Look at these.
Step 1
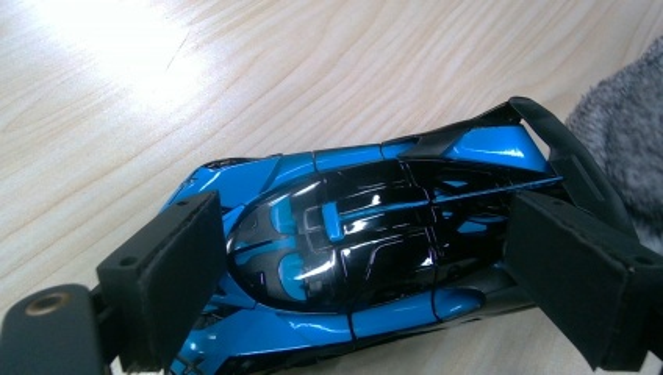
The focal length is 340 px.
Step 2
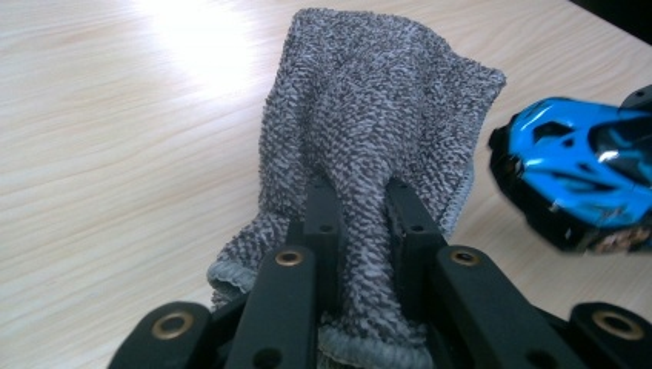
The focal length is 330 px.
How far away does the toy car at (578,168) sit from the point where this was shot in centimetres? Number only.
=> 12.4
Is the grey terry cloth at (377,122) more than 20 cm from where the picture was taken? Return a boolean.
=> False
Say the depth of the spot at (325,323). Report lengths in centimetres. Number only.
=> 7.9
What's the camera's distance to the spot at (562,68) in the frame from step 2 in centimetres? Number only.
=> 32.4
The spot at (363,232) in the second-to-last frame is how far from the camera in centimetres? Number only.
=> 9.3
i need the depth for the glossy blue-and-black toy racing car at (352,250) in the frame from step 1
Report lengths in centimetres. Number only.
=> 9.2
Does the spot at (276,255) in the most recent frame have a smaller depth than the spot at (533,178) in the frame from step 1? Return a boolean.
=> True
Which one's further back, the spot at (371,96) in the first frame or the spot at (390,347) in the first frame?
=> spot at (371,96) in the first frame
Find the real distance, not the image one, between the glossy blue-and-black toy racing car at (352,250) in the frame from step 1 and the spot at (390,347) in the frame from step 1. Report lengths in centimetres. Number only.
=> 4.1
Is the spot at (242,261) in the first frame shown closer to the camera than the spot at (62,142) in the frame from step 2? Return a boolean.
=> True
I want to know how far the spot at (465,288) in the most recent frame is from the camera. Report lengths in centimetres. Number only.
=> 6.2
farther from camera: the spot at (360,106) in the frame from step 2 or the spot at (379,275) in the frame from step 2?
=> spot at (360,106) in the frame from step 2
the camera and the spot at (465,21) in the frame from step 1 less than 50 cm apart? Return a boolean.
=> True
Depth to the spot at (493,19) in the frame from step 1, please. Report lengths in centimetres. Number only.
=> 20.0
